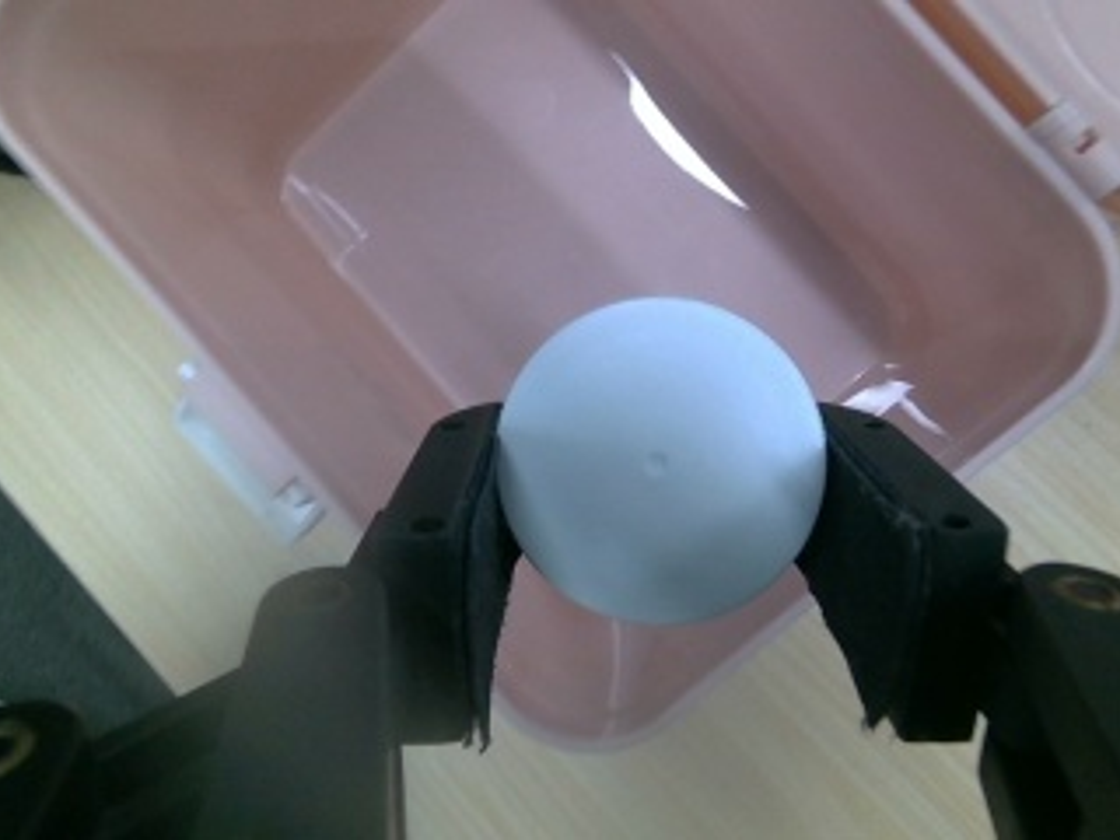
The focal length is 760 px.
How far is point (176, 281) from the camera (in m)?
0.18
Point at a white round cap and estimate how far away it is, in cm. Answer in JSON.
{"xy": [663, 428], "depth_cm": 8.3}
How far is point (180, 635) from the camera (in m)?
0.31
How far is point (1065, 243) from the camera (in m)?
0.16
